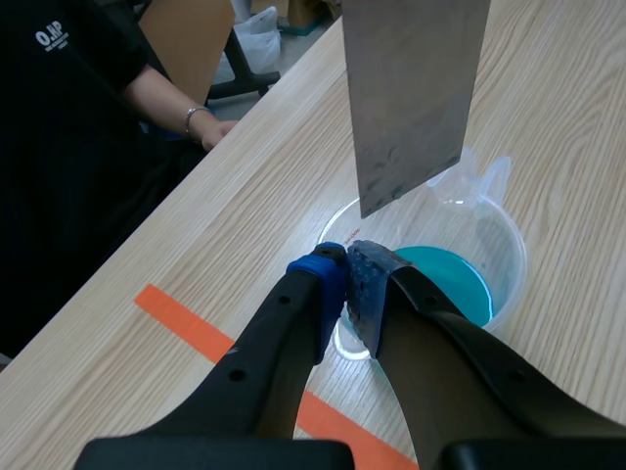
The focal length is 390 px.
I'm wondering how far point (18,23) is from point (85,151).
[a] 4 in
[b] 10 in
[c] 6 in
c

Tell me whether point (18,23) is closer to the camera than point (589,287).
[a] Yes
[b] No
b

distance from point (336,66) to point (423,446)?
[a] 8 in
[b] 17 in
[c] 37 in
b

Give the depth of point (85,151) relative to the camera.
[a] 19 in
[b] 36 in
a

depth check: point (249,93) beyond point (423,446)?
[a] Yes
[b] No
a

